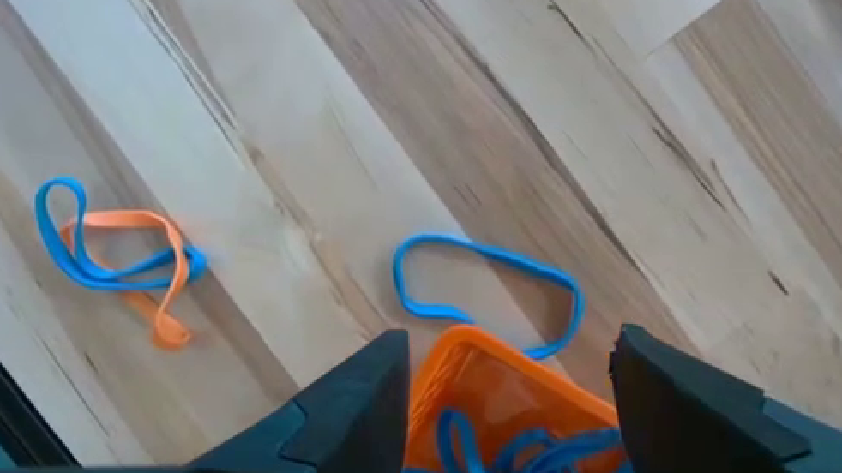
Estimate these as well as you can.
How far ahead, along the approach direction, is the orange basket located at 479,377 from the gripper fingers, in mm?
82 millimeters
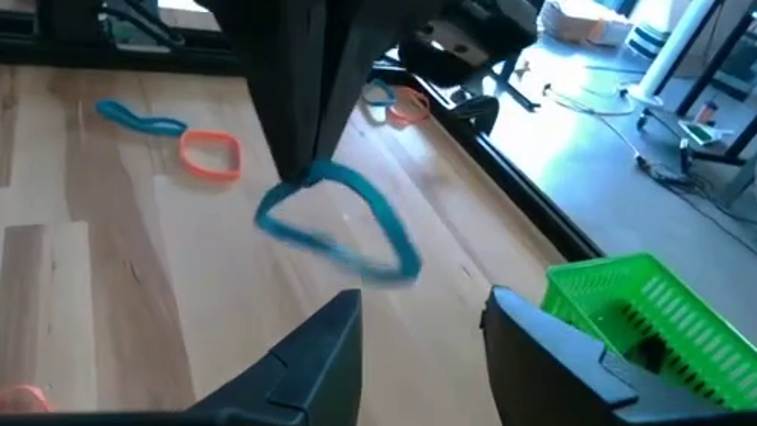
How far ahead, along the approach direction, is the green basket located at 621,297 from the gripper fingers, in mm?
238 millimeters
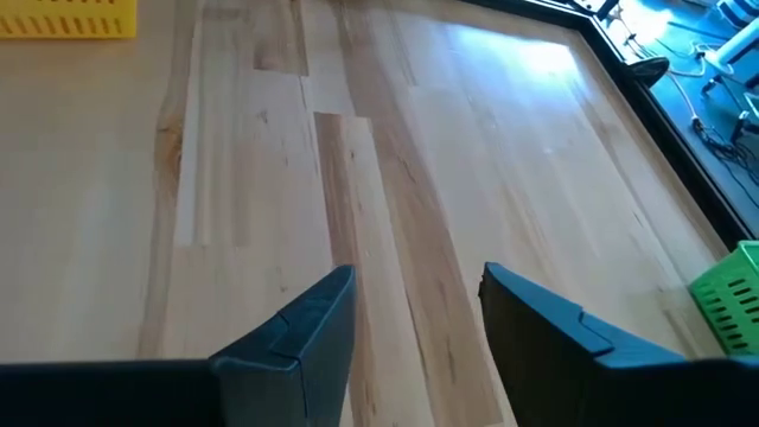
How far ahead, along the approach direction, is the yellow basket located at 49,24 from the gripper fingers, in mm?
168 millimeters
